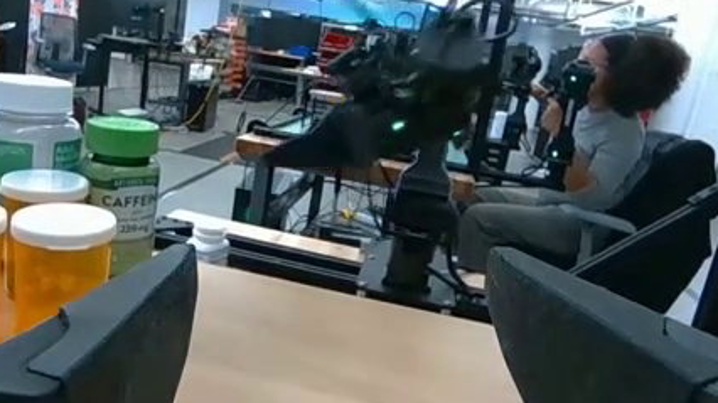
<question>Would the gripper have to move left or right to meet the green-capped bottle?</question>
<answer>Left</answer>
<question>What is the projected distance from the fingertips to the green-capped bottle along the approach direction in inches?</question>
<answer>8.5 inches</answer>
